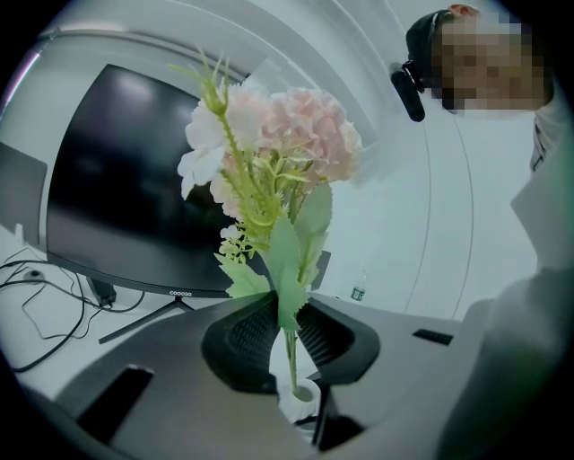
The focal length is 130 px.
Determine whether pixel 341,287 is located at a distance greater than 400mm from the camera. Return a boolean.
True

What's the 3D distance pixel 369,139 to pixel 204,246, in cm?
roughly 144.3cm

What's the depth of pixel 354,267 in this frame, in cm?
Close to 89.9cm.

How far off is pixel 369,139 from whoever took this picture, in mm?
Depth: 982mm.

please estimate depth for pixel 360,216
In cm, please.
Estimated at 95.1cm.

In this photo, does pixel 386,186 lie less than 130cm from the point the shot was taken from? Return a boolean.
True

